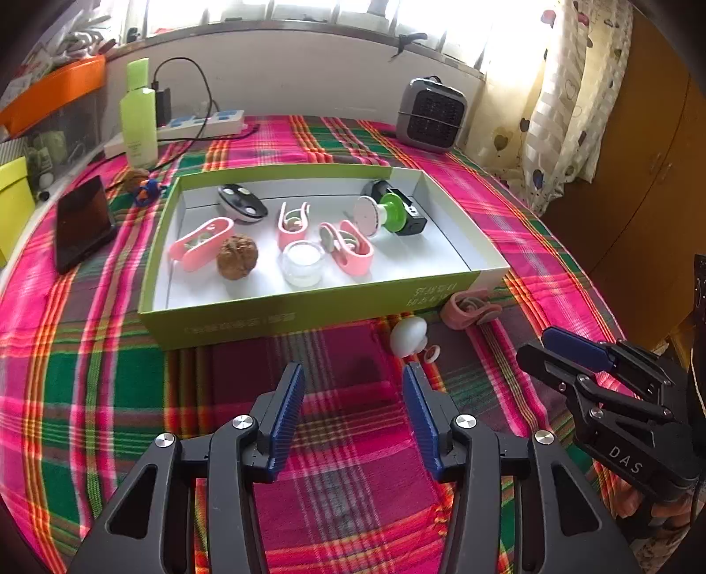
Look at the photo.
Input: Using a camera-centered coordinate system with x right, y down, z forward, where is the green-and-white spool, in centimeters?
Output: (2.0, -6.4, 19.8)
Input: Compute the position of the white knob relative to the camera in centimeters. Axis convention: x right, y down, z forward.
Output: (3.0, 2.0, 14.4)
Input: Write the position of the power strip relative to the camera as x, y, z, in centimeters, using the axes x right, y down, z forward.
Output: (-21.8, -26.7, 31.4)
Input: With axes x right, y down, z forward, give the vector in centimeters that goes from the camera to the grey heater.
Output: (13.1, -31.3, 37.1)
Input: Give me the signed offset of the pink clip from the camera along each of the axes x right, y down, z forward, in centimeters.
Output: (7.9, 0.4, 17.6)
Input: Where in 3D space is the walnut, relative to the camera? Use the camera axes x right, y down, z forward and give the answer in centimeters.
Output: (-7.0, -2.7, 15.3)
